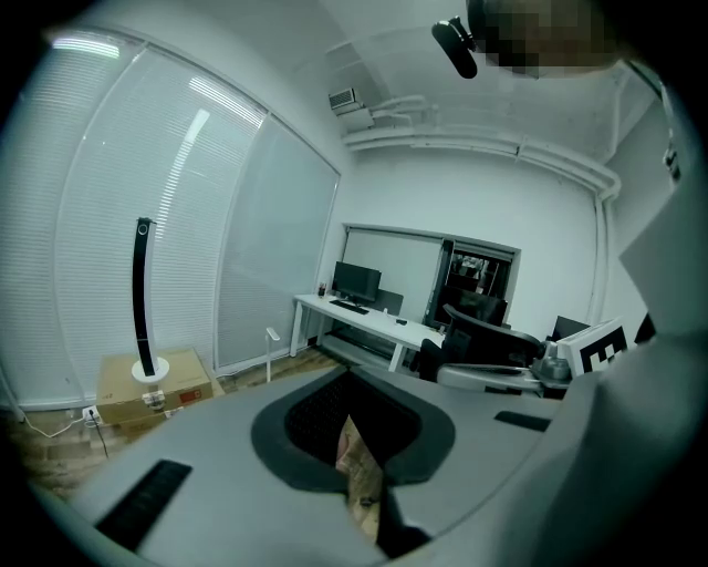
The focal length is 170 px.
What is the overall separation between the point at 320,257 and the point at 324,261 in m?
0.11

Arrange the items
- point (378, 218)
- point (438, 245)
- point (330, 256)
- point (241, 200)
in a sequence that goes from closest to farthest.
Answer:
point (241, 200), point (438, 245), point (378, 218), point (330, 256)

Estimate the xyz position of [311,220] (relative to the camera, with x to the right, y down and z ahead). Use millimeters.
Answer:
(-468, -716, 1834)

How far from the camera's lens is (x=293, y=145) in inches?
51.91

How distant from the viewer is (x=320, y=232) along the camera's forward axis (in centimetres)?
200.2

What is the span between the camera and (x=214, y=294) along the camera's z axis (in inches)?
42.55

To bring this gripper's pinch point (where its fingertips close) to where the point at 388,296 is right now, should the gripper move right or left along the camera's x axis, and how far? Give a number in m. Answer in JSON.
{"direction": "right", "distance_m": 0.417}

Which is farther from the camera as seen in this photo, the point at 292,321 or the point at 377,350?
the point at 377,350

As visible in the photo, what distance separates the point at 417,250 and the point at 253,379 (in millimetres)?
2272

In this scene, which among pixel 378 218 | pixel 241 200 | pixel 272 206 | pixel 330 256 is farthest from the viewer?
pixel 330 256

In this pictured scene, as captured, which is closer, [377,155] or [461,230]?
[461,230]

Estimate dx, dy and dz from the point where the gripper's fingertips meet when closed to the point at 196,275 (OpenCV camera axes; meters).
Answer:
(-1.121, -0.107, 0.826)

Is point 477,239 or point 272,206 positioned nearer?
point 272,206

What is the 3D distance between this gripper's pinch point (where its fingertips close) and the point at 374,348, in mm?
2612

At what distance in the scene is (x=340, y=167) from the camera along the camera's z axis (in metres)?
1.98

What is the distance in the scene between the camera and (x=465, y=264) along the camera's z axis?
5.861 ft

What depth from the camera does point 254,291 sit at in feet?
4.65

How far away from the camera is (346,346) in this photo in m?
2.41

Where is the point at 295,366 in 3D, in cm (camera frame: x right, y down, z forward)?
(-62.9, 94.0, 171.1)

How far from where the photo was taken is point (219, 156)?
82.8cm

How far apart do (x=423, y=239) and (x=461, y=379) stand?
2.07 metres

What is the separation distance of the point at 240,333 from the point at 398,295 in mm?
1672

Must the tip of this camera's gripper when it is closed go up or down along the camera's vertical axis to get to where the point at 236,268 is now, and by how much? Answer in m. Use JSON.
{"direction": "up", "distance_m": 0.170}

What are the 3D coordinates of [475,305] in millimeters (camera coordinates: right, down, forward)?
(1250, 228, 1457)

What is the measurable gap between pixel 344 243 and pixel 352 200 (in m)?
0.63

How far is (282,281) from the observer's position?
1.69 m

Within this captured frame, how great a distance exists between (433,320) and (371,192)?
71.88 inches
